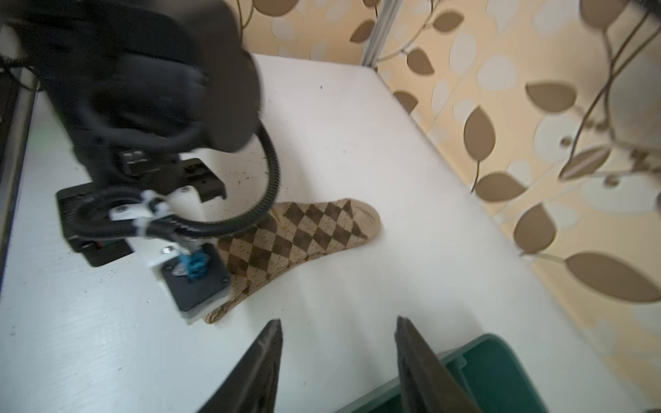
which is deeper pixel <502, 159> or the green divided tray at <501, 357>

pixel <502, 159>

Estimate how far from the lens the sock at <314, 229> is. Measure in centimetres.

34.0 centimeters

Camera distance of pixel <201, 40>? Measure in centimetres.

10.4 centimeters

